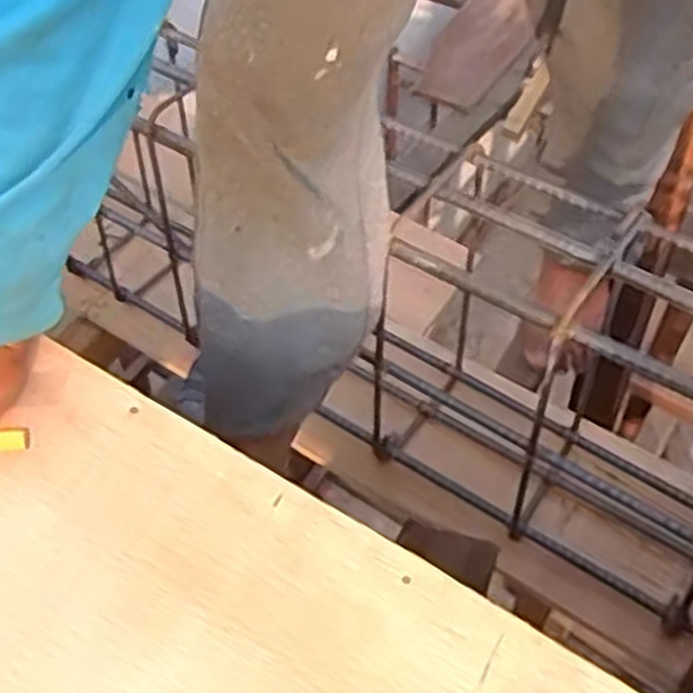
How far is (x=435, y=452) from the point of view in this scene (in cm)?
100.5

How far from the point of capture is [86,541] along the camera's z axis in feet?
1.51

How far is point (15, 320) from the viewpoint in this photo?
47.8 cm

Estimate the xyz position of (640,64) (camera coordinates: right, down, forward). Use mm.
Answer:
(227, -222, 682)

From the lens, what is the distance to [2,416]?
0.50 metres

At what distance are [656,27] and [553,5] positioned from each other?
79 mm

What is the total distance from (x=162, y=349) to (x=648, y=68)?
679 mm

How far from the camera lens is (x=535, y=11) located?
68.7cm

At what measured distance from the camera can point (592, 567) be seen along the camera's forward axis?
0.92 meters

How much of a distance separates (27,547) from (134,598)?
0.211ft

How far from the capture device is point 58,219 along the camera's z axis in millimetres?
446

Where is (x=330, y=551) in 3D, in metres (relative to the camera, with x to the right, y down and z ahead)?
(-0.009, 0.095, 0.455)

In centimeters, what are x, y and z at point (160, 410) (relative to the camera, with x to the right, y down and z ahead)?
(-10.4, 3.2, 50.2)

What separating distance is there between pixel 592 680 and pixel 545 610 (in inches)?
19.81

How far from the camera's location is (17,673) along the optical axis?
421mm

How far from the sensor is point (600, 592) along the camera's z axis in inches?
35.72
